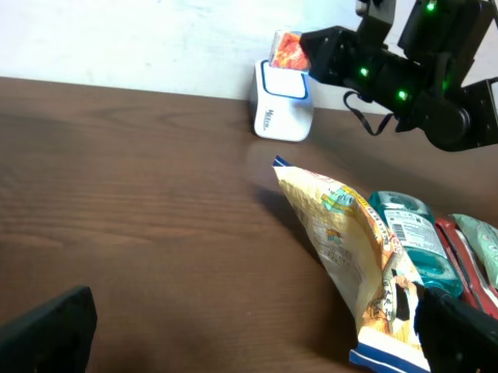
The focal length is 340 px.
| tool tip to the scanner @ column 282, row 104 | 430 mm |
